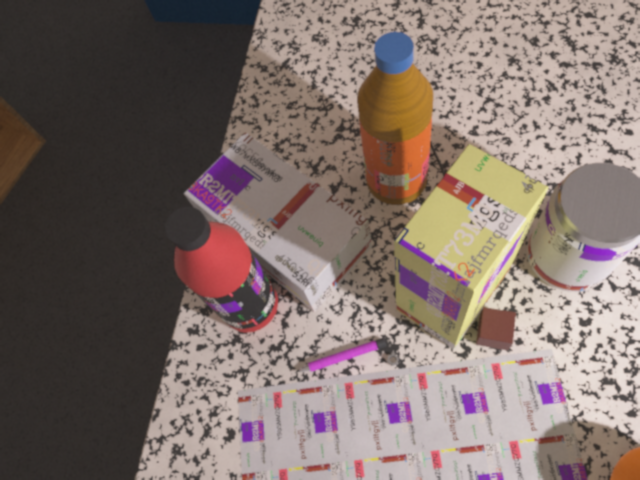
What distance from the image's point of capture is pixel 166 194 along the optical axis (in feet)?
5.841

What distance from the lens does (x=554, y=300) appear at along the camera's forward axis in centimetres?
55.3

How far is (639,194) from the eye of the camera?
45.9cm

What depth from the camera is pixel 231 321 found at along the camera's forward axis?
0.544 m

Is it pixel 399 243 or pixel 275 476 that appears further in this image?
pixel 275 476

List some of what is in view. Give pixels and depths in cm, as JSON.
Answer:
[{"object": "jar", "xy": [586, 227], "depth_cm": 45.4}]

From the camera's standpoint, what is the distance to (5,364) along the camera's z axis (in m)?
1.627

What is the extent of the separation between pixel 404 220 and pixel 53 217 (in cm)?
150.5

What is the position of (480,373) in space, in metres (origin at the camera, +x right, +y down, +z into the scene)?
(0.148, 0.123, 0.535)

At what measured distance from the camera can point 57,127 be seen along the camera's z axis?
1.941 metres

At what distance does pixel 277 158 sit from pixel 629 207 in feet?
1.036

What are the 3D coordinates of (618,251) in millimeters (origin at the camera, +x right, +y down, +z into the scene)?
(238, 9, 462)

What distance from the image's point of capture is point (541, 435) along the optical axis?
0.508m

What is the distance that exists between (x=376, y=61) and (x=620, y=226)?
229 millimetres

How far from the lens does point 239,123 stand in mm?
683

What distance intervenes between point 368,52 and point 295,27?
103 millimetres

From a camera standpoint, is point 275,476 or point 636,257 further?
point 636,257

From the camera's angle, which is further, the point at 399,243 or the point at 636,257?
the point at 636,257
